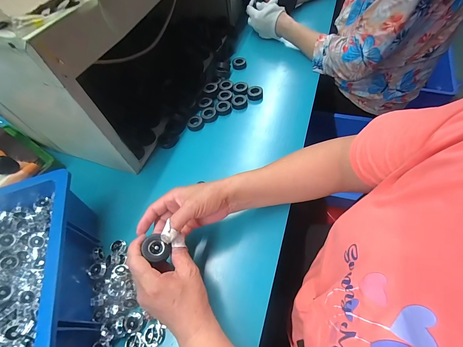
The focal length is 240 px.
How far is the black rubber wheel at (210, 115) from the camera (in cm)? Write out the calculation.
Edge pixels: (200, 115), (217, 115)
Actual size ≈ 4.0 cm
Size in pixels = 217 - 200 = 17 px
Depth = focal length · actual size / size in pixels = 240 · 4.0 / 17 = 56.5 cm
